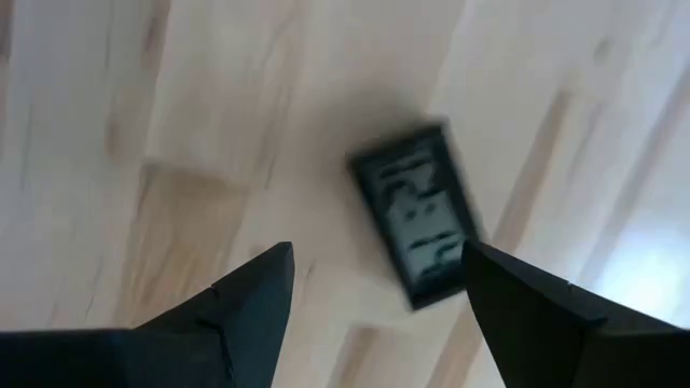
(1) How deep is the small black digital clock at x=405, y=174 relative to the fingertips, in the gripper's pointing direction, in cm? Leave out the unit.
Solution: 1.6
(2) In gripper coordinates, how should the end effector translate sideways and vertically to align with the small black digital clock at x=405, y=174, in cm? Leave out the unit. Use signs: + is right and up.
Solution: 0.7, 2.1
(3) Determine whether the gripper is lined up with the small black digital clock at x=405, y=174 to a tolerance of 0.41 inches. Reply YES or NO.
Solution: NO.
